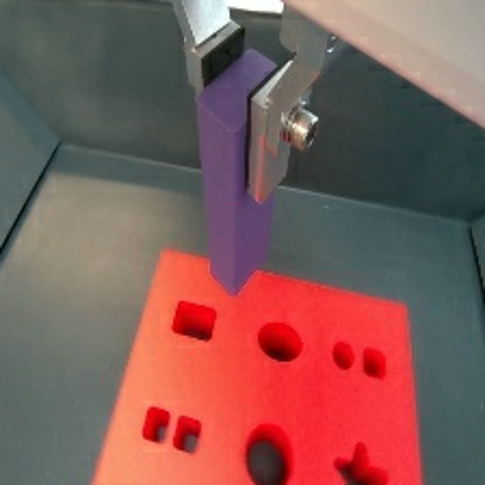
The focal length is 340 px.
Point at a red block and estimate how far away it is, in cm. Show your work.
Position in the image: (284, 390)
Edge pixels: (124, 377), (412, 377)
Size in the image = 412 - 124 = 288 px
Real size ≈ 23.3 cm
Depth = focal length × real size / size in the image = 340 × 23.3 / 288 = 27.5 cm
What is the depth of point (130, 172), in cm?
44.3
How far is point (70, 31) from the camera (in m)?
0.386
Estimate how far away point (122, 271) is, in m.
0.376
